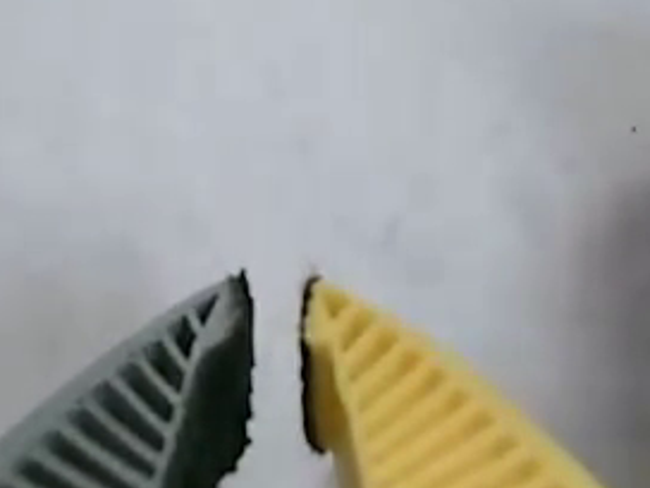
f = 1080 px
<question>Which sits closer to the camera, pixel column 192, row 403 or pixel column 283, row 393, in this frame?</question>
<answer>pixel column 192, row 403</answer>
<question>How much distance separates the camera from pixel column 232, row 89?</question>
<answer>223mm</answer>
<question>how far away is pixel column 232, row 89 from pixel column 192, row 403</question>
<answer>125mm</answer>
<question>In three-dimensional space, how far apart are pixel column 373, row 111 and pixel column 232, row 178?</question>
<answer>32mm</answer>
<question>Measure the straight-line distance from pixel column 27, row 5 to pixel column 450, row 254.</question>
<answer>110mm</answer>
<question>From the camera, how far is pixel column 373, row 111?</question>
<answer>219mm</answer>
<question>Work out how far pixel column 232, row 178 is from the camera's viewpoint.</question>
<answer>214mm</answer>
<question>Tell me how far into the scene pixel column 27, row 5 sits, measured from the camera.</question>
<answer>236mm</answer>
